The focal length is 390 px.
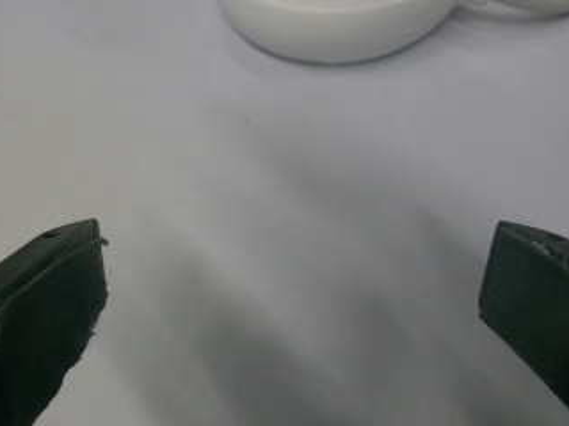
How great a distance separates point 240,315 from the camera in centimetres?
12.9

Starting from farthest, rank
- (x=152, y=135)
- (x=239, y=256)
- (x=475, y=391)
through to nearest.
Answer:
(x=152, y=135) > (x=239, y=256) > (x=475, y=391)

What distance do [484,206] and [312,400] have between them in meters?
0.090

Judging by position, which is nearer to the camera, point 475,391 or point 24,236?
point 475,391

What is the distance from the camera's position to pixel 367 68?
0.578ft

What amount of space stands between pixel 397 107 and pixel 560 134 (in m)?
0.061

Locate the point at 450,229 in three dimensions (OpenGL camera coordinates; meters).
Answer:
(0.058, -0.006, -0.140)

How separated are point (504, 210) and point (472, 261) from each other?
24 mm

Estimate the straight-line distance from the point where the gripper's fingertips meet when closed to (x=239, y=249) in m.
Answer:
0.032

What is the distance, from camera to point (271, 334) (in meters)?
0.126

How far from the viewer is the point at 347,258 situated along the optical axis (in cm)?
13.7

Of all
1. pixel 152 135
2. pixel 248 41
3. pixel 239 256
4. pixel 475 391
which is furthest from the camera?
pixel 248 41

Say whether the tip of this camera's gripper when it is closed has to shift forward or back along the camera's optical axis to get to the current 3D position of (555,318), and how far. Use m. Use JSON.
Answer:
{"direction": "back", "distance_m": 0.038}

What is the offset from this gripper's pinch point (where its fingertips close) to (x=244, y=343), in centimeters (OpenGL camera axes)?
(-1.2, -3.6, -1.2)

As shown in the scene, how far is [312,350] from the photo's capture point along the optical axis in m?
0.123

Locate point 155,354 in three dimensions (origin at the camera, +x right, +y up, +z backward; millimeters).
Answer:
(-42, -46, -123)

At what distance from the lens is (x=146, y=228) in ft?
0.474

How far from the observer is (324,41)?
6.24 inches

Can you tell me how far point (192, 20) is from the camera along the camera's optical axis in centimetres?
19.7

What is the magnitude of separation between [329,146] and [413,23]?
5.8 cm

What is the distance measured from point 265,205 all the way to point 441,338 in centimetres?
7.4

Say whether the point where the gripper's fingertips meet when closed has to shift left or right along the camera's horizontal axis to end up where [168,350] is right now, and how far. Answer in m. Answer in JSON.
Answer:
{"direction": "left", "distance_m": 0.037}

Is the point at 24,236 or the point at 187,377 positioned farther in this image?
the point at 24,236

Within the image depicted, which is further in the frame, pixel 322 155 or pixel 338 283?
pixel 322 155

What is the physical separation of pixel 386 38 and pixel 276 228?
89 millimetres

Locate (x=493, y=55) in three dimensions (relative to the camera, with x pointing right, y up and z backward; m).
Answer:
(0.091, 0.069, -0.176)

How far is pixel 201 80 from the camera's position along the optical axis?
17.8 cm
